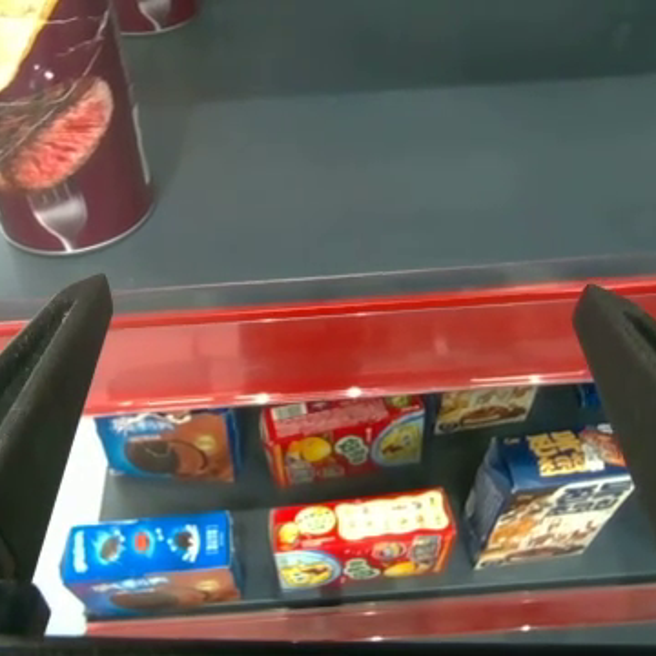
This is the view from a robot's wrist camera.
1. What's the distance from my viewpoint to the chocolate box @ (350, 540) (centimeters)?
47.7 centimeters
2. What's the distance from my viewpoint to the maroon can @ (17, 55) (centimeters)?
17.9 centimeters
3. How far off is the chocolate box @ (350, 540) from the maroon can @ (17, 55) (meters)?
0.410 meters
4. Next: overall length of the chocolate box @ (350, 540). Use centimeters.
14.6 centimeters
